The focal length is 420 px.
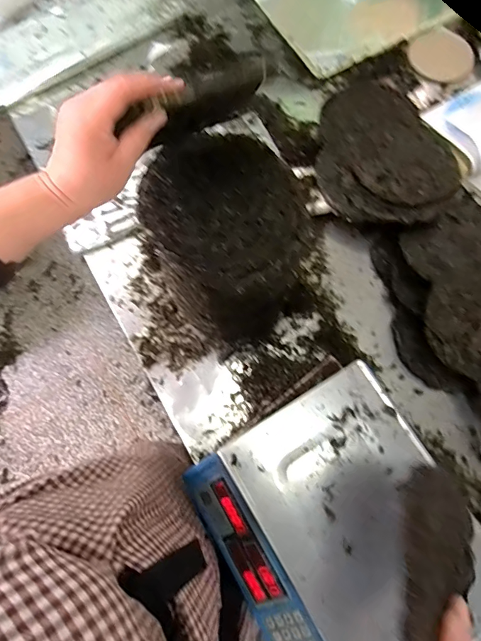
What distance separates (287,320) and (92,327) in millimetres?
918

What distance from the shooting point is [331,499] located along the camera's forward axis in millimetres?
529

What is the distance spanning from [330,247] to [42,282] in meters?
1.127

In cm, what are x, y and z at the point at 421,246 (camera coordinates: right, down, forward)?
(33.0, -13.5, 77.2)

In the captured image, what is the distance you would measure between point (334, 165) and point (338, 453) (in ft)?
1.771

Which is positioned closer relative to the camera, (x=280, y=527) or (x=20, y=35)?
(x=280, y=527)

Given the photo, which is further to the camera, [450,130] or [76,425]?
[76,425]

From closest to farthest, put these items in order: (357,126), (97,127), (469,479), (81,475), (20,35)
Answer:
1. (97,127)
2. (81,475)
3. (469,479)
4. (357,126)
5. (20,35)

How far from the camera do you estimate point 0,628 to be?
188mm

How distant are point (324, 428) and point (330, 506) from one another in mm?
94

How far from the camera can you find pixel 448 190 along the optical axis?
741mm

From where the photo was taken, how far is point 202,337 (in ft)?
2.581

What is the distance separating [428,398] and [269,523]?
384 millimetres

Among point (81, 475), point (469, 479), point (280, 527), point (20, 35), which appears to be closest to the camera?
point (81, 475)

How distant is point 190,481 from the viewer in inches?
23.95

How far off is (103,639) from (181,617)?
0.185 m

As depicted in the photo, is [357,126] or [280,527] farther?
[357,126]

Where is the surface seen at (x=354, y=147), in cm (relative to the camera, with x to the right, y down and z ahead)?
(21.7, -32.9, 80.9)

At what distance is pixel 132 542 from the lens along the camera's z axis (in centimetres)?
39.4

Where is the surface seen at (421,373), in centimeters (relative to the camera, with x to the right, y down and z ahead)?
(31.5, 9.2, 74.0)

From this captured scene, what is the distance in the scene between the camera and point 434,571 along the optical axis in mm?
350

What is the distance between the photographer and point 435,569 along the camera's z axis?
350mm

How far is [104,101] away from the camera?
1.121 ft
